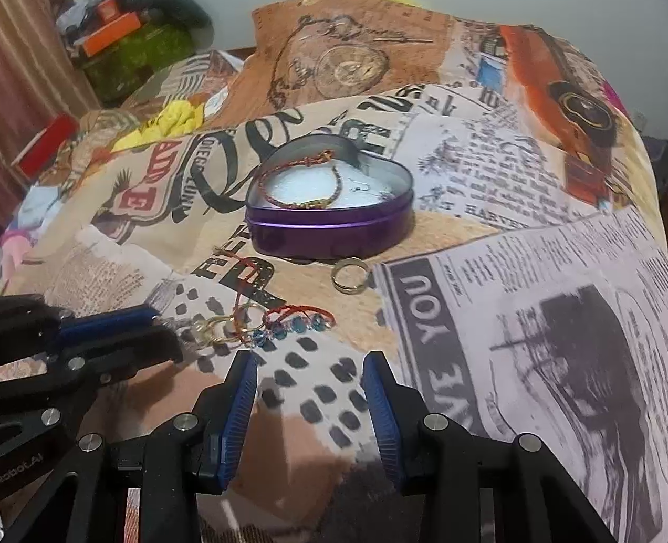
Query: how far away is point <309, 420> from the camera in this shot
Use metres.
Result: 0.127 metres
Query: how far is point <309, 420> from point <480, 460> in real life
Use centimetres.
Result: 7.9 centimetres
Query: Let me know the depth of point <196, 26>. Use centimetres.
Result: 121.3 centimetres
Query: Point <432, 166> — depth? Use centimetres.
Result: 23.6 centimetres
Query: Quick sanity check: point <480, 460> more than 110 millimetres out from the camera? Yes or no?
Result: no
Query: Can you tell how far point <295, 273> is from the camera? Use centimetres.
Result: 18.4 centimetres
